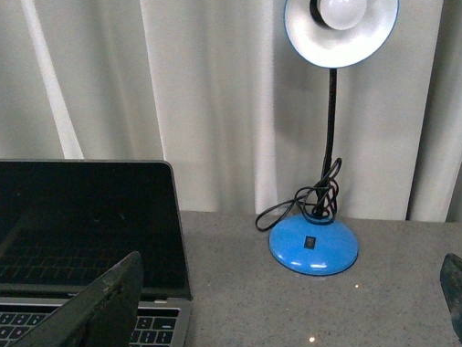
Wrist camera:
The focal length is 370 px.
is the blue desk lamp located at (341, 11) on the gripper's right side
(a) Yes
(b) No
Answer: (a)
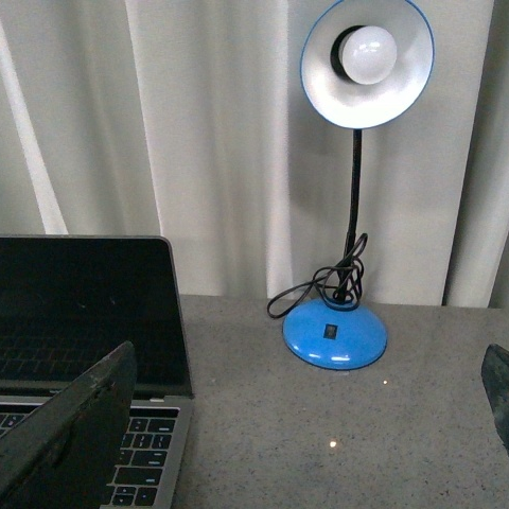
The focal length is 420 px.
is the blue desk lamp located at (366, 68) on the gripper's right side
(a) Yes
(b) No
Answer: (a)
